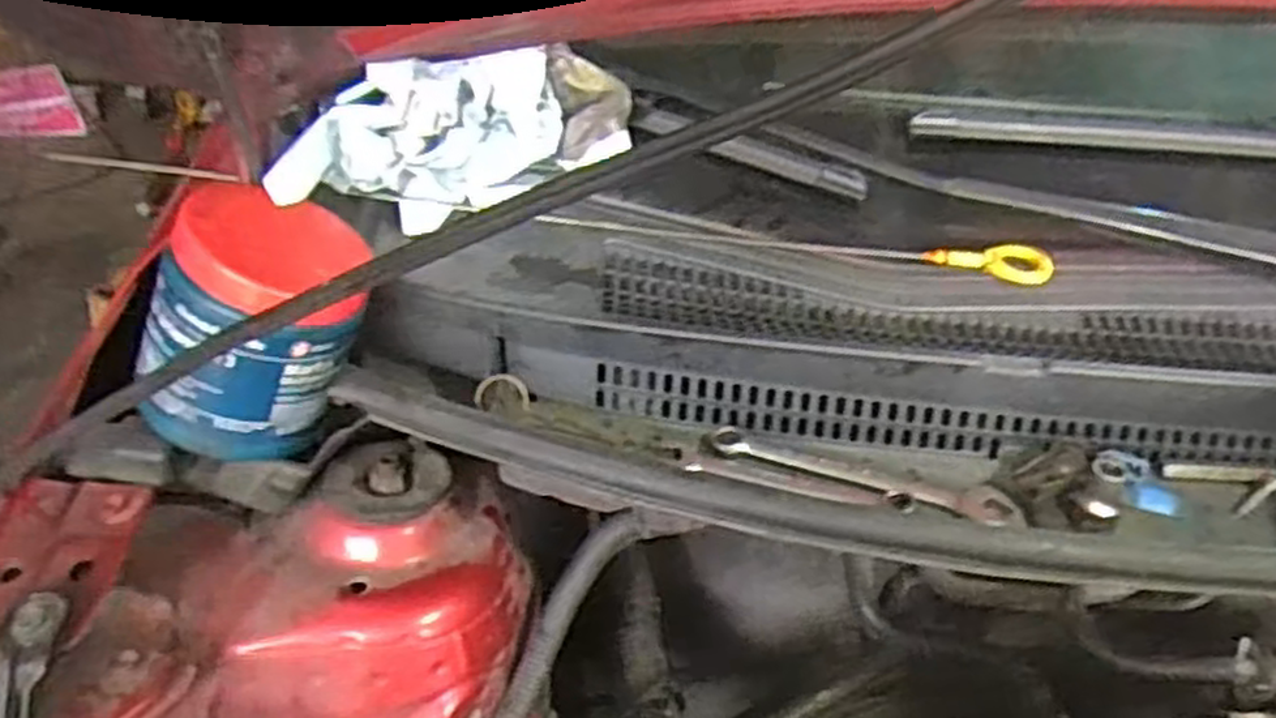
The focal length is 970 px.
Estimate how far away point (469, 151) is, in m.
0.520
